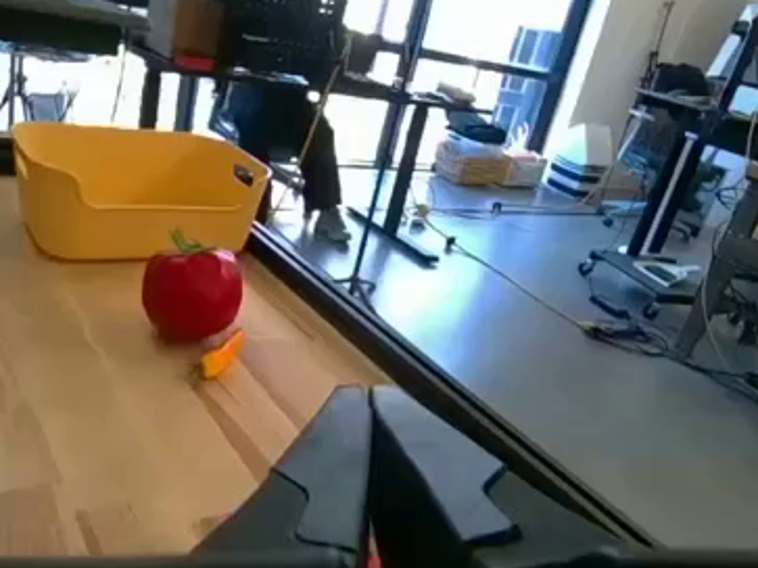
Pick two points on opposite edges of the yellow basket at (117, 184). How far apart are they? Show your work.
True size ≈ 19.0 cm
Opposite edges: (19, 187), (256, 205)
Size in the image = √((256 − 19)² + (205 − 187)²) = 238 px
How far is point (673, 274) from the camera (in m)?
3.385
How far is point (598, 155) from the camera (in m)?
5.194
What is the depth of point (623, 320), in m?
3.182
